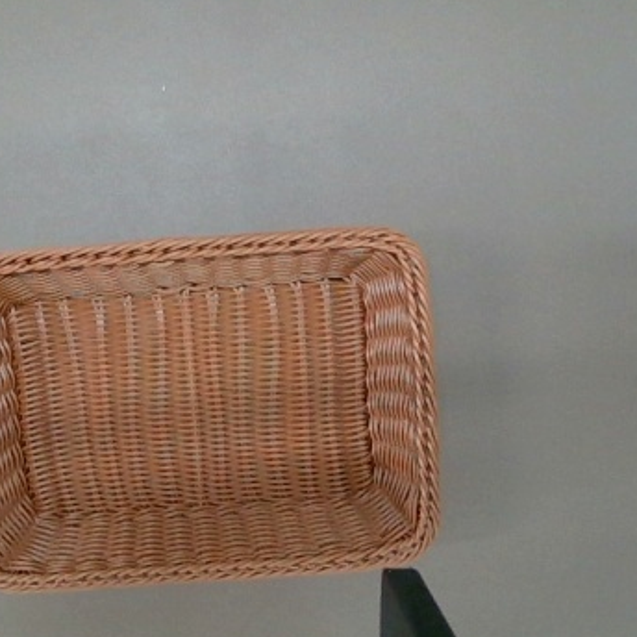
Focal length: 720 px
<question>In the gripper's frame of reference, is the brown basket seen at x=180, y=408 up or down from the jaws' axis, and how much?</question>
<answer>4.6 centimeters down.</answer>
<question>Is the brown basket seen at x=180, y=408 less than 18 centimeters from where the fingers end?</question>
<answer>No.</answer>
